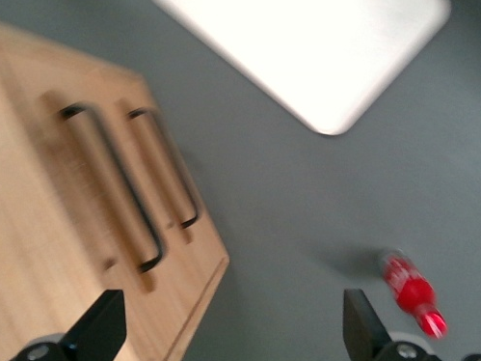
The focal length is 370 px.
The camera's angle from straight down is 13°.
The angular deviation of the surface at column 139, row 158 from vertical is 1°.
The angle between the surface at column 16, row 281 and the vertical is 86°.
